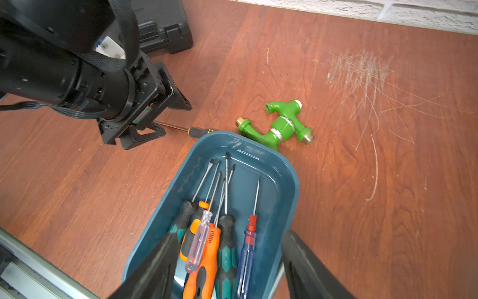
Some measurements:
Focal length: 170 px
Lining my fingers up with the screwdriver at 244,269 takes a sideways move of 1.5 centimetres to the right.
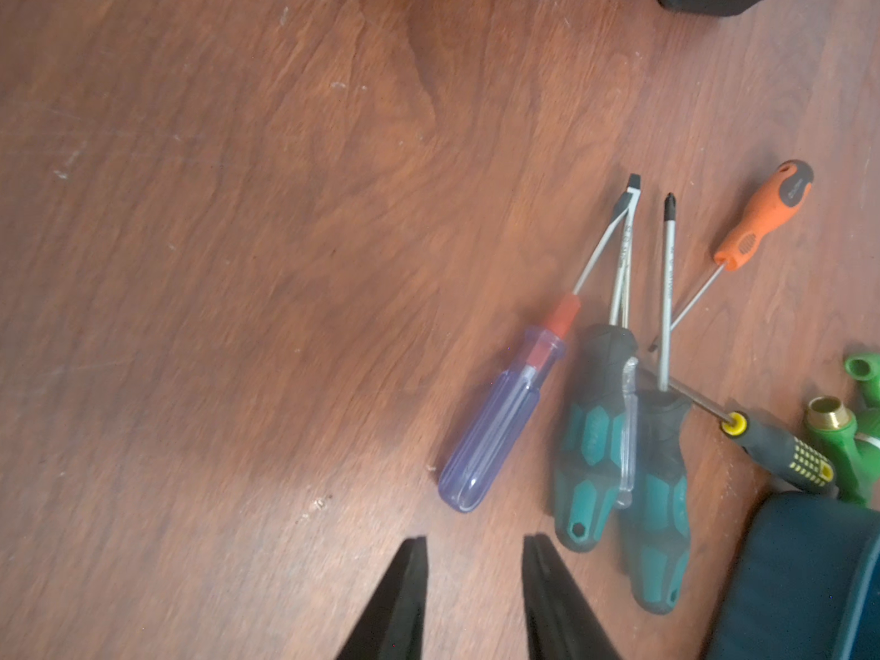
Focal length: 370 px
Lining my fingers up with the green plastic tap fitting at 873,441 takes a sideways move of 30.9 centimetres to the right.
